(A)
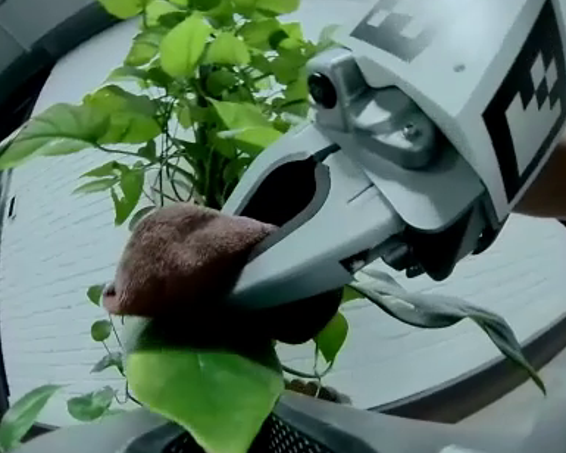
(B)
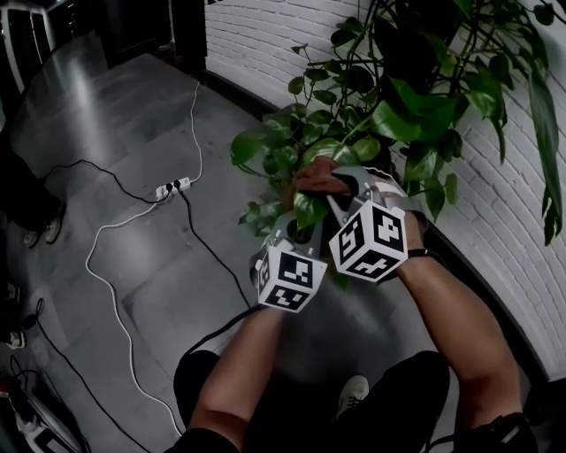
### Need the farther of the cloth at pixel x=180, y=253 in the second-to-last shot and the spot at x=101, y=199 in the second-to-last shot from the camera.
spot at x=101, y=199 in the second-to-last shot

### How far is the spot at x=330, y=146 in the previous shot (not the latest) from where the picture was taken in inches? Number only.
5.1

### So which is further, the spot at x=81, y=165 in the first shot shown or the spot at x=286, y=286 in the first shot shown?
spot at x=81, y=165 in the first shot shown

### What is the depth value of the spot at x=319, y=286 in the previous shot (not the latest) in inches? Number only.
4.5

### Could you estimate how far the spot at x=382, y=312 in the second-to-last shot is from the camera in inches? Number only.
27.0

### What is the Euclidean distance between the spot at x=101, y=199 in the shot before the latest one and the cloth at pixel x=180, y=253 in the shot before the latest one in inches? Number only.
40.2

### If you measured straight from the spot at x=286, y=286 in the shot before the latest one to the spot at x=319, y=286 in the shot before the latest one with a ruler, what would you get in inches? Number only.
0.7

